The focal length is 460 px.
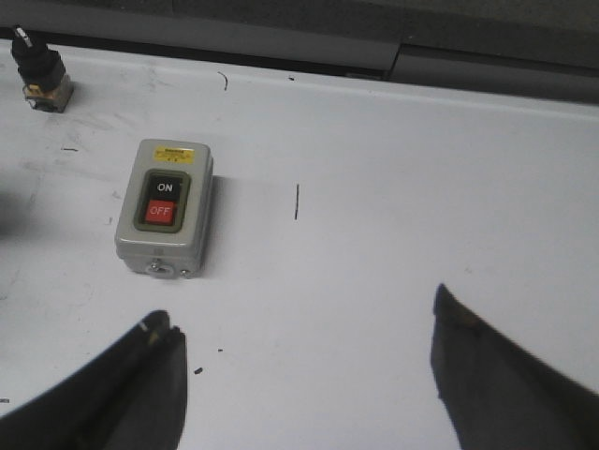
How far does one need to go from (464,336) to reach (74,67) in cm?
48.0

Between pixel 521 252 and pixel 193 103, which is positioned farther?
pixel 193 103

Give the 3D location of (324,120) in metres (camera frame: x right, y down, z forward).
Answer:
(0.028, -0.094, 0.462)

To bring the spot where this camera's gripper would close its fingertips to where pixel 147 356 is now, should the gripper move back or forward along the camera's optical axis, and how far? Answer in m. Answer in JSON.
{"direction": "back", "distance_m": 0.024}

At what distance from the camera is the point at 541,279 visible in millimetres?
394

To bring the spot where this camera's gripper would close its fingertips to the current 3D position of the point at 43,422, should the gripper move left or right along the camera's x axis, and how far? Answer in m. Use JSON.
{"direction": "left", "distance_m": 0.040}

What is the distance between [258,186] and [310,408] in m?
0.19

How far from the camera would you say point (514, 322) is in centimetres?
37.1

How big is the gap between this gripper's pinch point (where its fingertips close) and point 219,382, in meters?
0.23

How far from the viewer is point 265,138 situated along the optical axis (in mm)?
442

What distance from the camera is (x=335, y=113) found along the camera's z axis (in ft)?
1.54

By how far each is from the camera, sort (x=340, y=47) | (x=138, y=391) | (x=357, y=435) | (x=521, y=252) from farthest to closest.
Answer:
(x=340, y=47) → (x=521, y=252) → (x=357, y=435) → (x=138, y=391)

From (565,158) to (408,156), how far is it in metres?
0.16

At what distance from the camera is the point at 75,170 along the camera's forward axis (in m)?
0.40

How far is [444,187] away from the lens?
0.43 metres

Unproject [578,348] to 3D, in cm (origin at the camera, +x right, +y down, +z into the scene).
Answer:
(22.2, 10.5, 36.5)

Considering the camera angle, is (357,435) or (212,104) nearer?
(357,435)

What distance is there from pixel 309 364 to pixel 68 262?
0.20 meters

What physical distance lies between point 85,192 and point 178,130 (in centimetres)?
10.0

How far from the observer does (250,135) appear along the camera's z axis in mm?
442

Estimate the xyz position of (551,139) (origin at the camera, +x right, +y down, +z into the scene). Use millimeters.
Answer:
(264, -77, 482)

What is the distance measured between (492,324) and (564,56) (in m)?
0.27

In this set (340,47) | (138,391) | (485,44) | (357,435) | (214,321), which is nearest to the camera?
(138,391)

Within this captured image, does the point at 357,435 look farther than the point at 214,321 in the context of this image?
No

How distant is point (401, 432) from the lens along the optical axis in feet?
1.05

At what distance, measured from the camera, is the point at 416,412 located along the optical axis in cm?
32.7

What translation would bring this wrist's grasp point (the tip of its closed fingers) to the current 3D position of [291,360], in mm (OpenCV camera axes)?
(-7, 74, 219)
